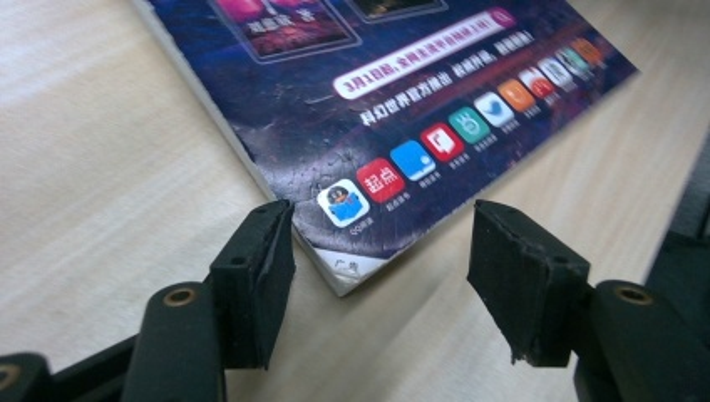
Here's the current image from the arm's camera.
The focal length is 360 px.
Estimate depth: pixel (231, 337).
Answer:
6.5 cm
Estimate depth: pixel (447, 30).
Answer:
14.6 cm
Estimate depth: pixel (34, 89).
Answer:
11.2 cm
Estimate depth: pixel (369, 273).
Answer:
9.4 cm
